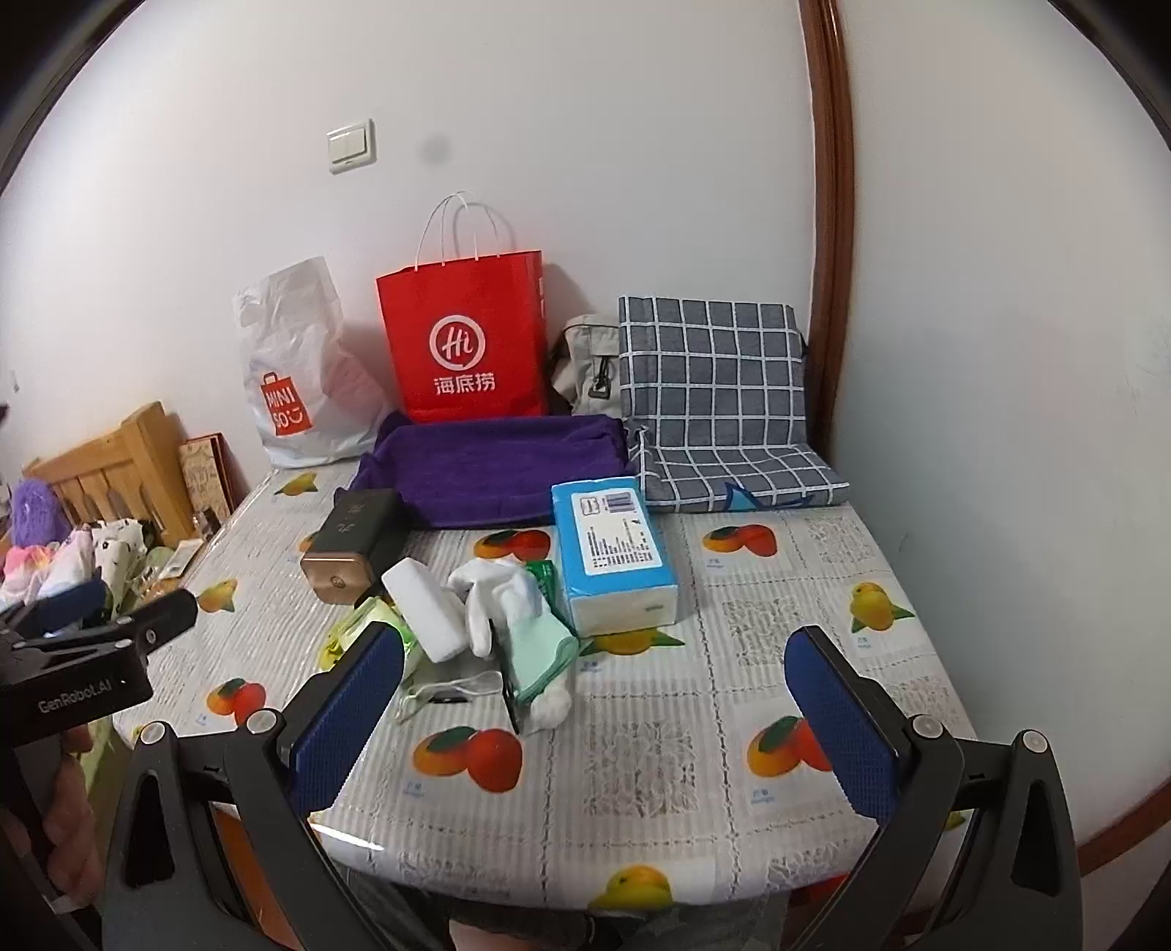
If a label said the grey checked cushion at (713,374) is longer than the blue tissue pack, would the label be inaccurate? No
If the arm's fingers were set just wide enough for the grey checked cushion at (713,374), would they be too wide for the blue tissue pack? Yes
